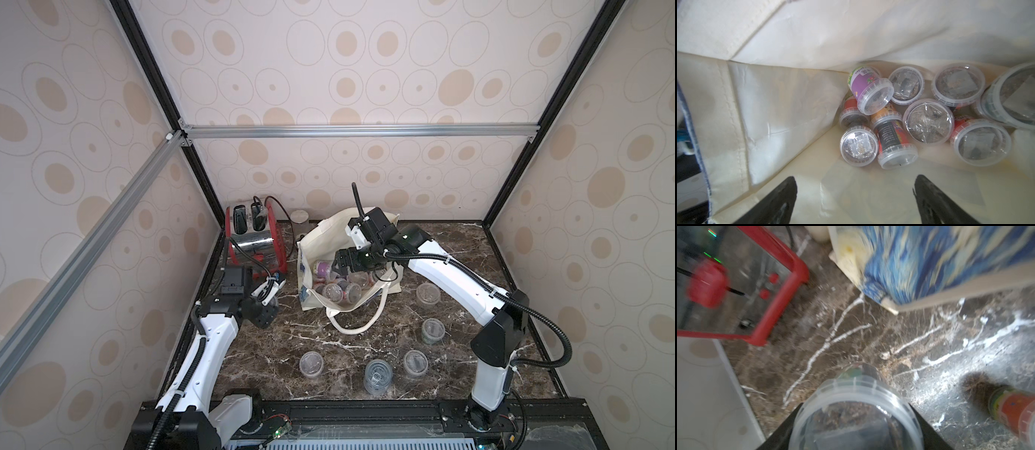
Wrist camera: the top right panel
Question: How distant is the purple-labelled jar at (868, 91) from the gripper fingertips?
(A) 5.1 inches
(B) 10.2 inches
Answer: A

